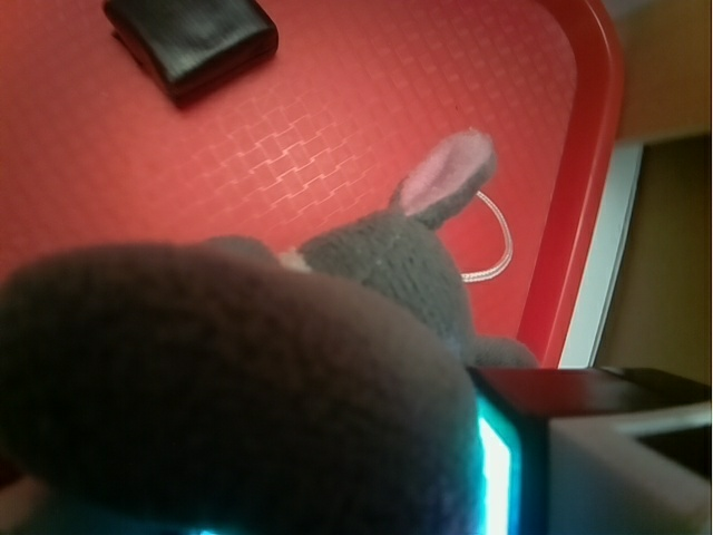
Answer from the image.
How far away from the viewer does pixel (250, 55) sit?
Estimated at 138 millimetres.
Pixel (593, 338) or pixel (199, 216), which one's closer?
Should be pixel (199, 216).
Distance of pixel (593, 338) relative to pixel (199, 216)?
They're about 220 millimetres apart.
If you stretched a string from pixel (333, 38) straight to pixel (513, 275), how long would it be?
They're about 140 millimetres apart.
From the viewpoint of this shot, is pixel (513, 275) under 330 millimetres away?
Yes
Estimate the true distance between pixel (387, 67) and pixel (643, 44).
Best guess: 129 millimetres.
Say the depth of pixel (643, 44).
It's about 159 millimetres away.
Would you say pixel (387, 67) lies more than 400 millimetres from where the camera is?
No
